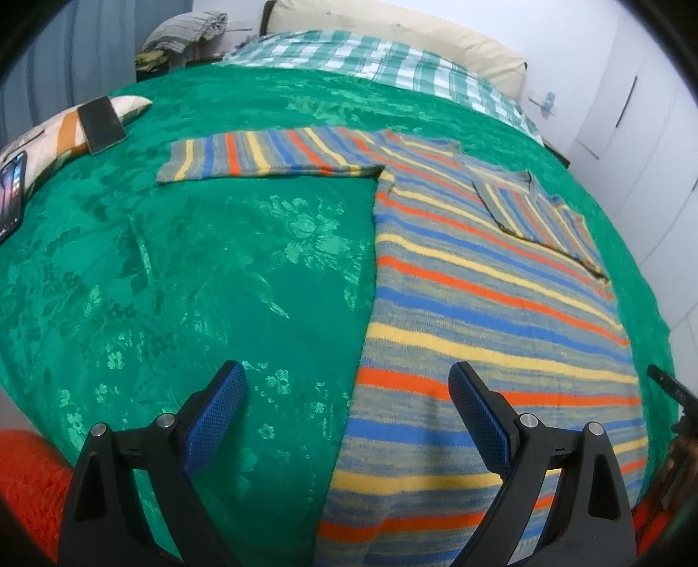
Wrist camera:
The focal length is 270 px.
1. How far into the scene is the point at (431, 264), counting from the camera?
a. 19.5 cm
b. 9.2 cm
a.
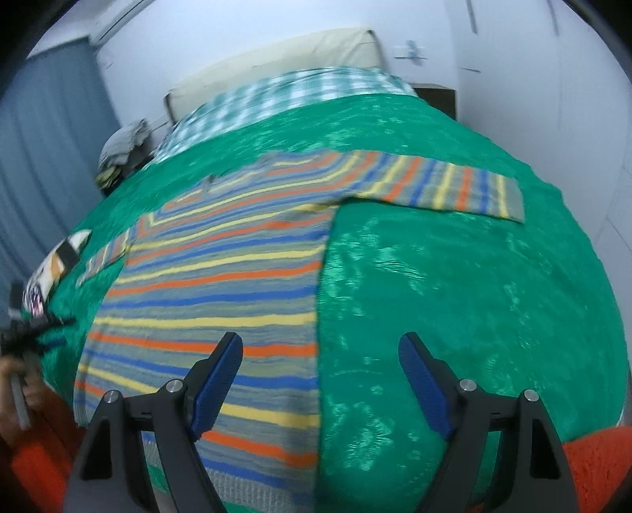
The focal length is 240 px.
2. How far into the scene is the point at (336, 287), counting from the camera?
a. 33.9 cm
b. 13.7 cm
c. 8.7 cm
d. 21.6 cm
d.
